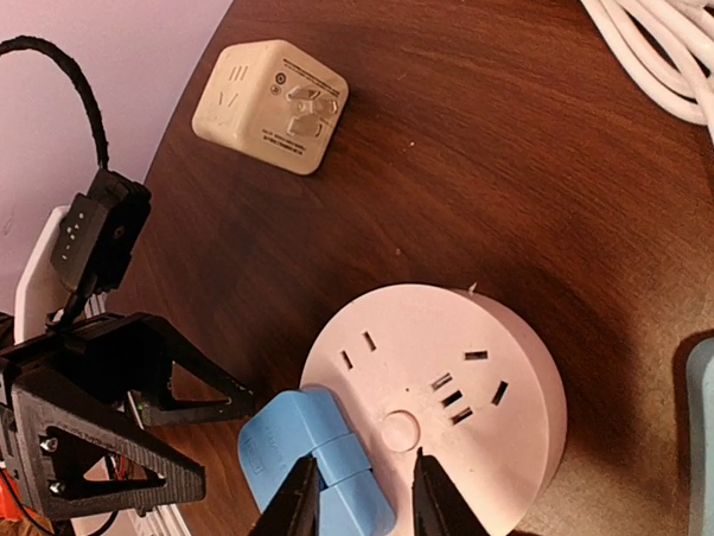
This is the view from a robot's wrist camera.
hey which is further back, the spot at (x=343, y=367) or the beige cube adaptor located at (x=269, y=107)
I think the beige cube adaptor located at (x=269, y=107).
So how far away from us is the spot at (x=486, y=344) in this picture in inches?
4.5 inches or so.
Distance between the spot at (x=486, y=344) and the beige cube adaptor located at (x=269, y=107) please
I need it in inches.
My estimate is 5.5 inches.
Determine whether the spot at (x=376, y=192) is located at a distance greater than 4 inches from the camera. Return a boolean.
True
